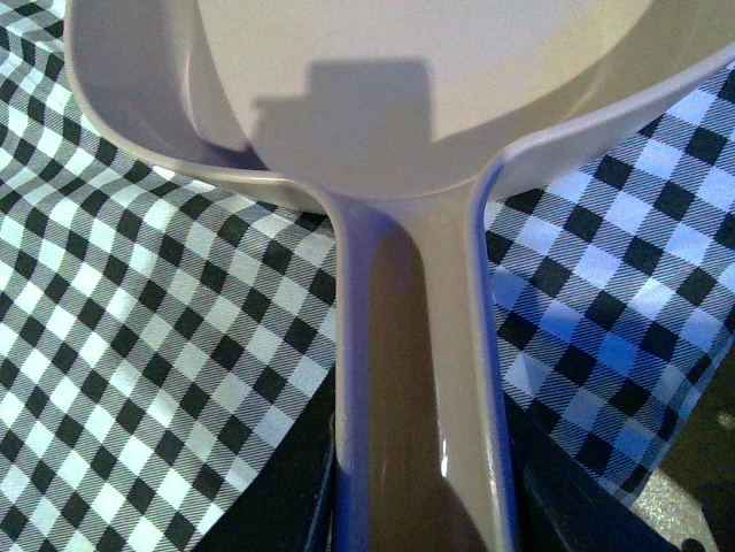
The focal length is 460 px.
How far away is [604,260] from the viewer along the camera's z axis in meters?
0.145

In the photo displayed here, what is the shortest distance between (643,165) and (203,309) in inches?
6.32

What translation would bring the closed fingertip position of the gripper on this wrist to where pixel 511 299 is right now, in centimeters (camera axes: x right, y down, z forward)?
(3.8, -1.6, 4.7)

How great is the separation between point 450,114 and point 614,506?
0.444 feet

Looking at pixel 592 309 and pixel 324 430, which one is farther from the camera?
pixel 592 309

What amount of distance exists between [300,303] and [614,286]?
4.09 inches

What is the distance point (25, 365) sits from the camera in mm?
189

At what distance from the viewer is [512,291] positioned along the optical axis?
0.149 m

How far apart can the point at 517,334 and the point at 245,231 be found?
104 millimetres

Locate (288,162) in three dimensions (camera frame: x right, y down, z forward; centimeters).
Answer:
(-3.0, -4.5, 17.4)

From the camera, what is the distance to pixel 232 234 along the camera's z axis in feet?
0.572

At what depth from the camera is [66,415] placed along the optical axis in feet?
0.593

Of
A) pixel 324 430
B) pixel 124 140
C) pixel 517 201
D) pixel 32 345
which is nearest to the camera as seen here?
pixel 324 430

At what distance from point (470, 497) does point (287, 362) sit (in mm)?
97

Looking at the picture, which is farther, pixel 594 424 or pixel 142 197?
pixel 142 197

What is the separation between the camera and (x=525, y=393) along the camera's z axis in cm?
14.3

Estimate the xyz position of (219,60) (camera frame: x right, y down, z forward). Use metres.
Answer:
(-0.061, -0.092, 0.190)

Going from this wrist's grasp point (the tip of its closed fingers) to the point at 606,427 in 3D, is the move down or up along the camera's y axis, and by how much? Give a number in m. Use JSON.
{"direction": "down", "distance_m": 0.024}

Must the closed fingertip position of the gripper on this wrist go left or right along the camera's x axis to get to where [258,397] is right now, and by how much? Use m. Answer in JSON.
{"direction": "left", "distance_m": 0.047}

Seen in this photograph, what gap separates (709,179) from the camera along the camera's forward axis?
14.3 centimetres

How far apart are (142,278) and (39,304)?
0.052m

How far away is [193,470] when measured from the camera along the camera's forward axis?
163 mm

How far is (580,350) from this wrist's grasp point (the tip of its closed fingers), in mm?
71

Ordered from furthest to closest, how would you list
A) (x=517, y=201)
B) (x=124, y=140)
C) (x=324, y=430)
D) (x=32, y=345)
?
(x=32, y=345) → (x=517, y=201) → (x=124, y=140) → (x=324, y=430)

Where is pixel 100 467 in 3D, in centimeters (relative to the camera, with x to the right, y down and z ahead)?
(-10.2, 7.1, 17.3)

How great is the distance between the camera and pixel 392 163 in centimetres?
16.5

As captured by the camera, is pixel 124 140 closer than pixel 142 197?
Yes
